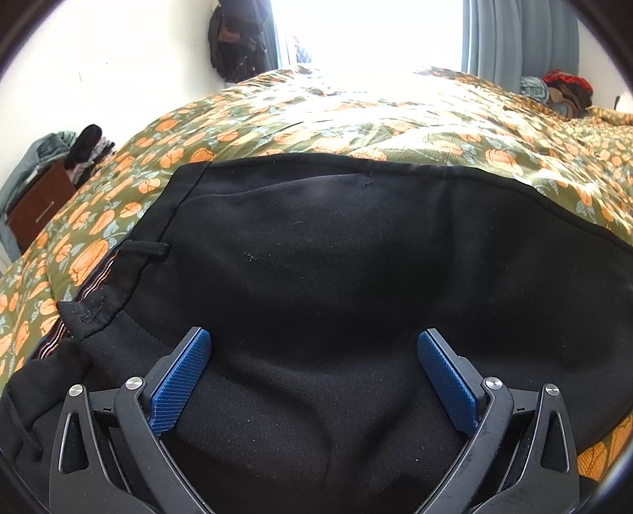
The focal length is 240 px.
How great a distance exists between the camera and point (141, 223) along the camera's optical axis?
15.3 centimetres

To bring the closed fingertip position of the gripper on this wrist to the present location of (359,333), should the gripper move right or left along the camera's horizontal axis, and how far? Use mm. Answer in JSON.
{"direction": "right", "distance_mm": 20}

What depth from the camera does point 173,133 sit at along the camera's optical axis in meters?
0.375

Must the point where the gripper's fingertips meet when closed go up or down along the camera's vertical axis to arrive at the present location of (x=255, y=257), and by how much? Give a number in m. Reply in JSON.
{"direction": "up", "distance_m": 0.037}

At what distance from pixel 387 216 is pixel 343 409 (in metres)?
0.100

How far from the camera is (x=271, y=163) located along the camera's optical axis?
190mm

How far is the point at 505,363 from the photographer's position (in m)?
0.079

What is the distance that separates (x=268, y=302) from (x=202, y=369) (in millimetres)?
43

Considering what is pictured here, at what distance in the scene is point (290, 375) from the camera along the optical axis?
9.0cm

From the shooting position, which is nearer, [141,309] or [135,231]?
[141,309]

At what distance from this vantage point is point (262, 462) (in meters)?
0.064

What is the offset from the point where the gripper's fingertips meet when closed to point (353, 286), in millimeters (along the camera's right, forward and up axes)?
(18, -22, 24)

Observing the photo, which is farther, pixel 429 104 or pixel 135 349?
pixel 429 104

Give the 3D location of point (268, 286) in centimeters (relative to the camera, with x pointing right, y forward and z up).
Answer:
(-2.1, 11.0, -1.1)

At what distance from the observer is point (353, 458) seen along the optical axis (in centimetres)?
6.6

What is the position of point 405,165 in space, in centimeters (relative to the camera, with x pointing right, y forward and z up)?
(7.2, 17.2, 7.5)

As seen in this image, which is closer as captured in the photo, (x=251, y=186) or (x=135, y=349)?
(x=135, y=349)

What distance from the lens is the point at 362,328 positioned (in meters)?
0.099

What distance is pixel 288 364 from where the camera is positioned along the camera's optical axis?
0.307ft

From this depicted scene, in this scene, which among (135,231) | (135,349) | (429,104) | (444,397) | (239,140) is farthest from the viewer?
(429,104)

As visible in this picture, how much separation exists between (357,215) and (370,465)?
120 millimetres

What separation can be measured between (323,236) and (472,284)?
0.267 ft

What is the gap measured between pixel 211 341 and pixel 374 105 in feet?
1.222

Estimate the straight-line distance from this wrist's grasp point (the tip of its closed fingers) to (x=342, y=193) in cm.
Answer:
8.1

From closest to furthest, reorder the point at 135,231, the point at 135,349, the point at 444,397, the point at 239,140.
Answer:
the point at 444,397 < the point at 135,349 < the point at 135,231 < the point at 239,140

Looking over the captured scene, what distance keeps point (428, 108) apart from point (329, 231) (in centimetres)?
36.1

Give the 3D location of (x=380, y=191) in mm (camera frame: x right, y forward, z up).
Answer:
(43, 149, 45)
